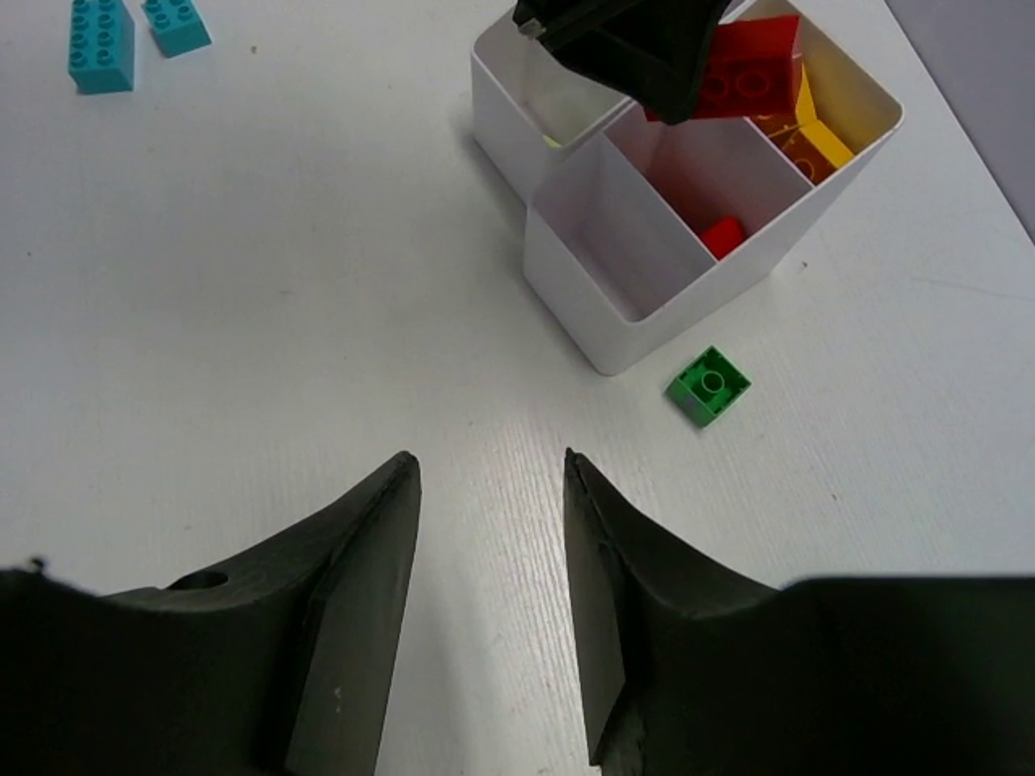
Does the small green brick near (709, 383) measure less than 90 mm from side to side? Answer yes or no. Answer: Yes.
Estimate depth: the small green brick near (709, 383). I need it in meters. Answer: Estimated at 0.369 m.
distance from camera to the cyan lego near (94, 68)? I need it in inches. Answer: Somewhere near 16.1 in.
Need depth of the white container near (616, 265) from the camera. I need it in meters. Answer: It's 0.383 m away.
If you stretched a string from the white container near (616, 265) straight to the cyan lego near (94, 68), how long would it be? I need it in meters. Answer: 0.363 m or so.
